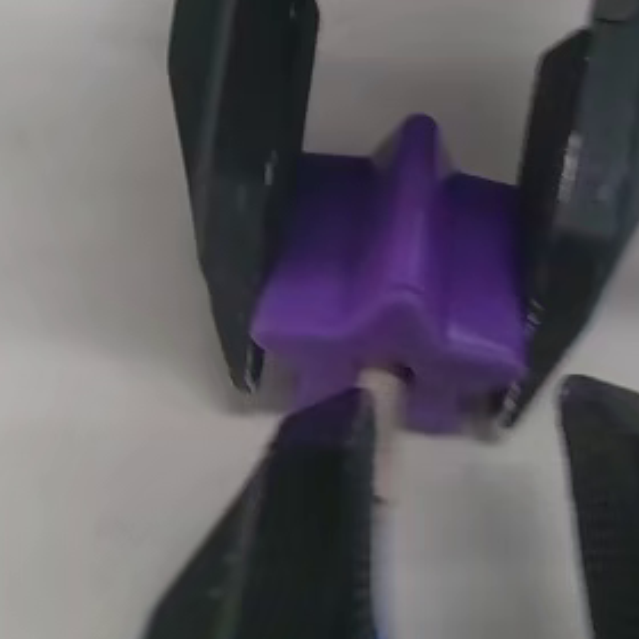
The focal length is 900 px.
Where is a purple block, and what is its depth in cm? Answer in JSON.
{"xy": [395, 268], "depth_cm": 9.9}
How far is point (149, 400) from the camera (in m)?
0.11
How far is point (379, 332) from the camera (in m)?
0.10
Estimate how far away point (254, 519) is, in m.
0.07
